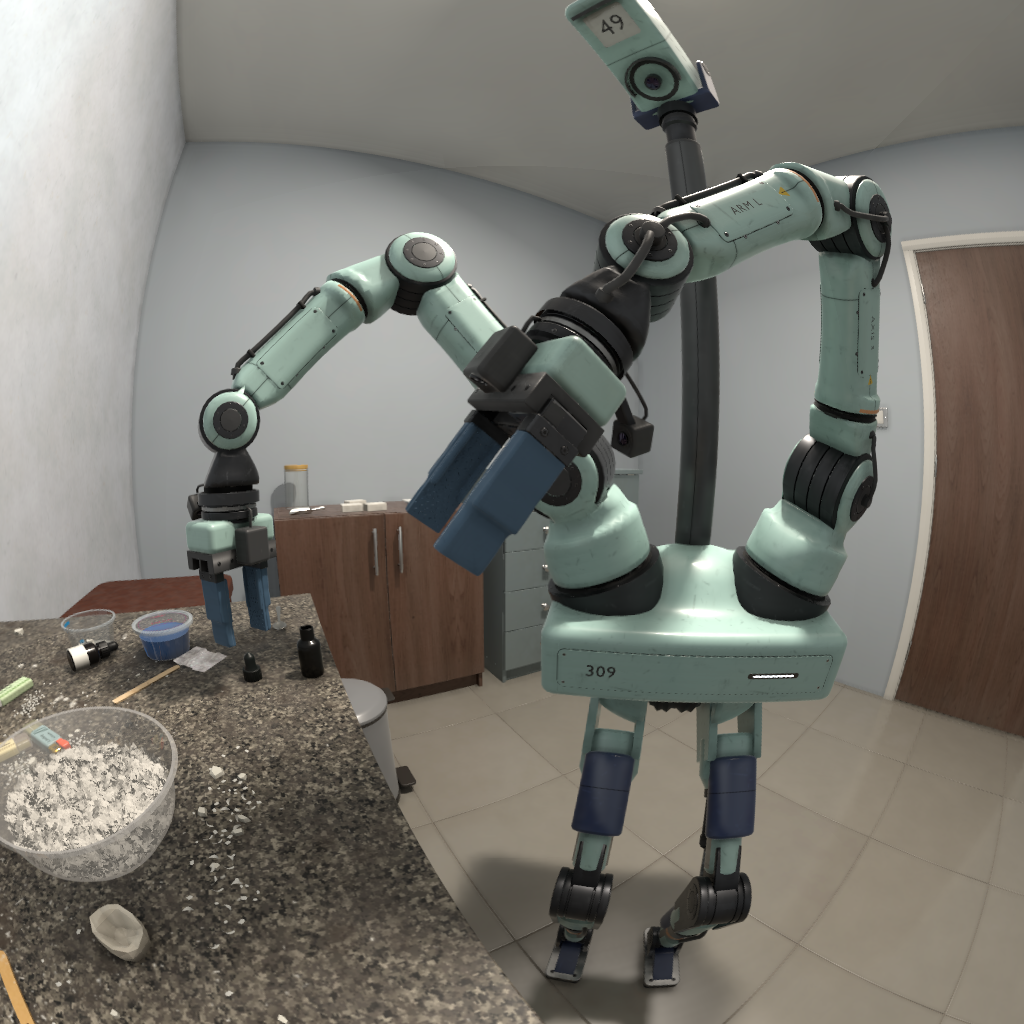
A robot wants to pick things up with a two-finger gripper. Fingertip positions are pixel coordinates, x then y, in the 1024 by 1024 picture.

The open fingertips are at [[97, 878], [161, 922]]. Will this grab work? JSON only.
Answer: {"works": false, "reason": "slips"}

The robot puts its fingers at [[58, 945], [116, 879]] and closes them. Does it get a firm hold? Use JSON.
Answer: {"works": false, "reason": "misses"}

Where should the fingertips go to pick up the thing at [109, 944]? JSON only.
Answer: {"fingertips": [[97, 959], [153, 914]]}

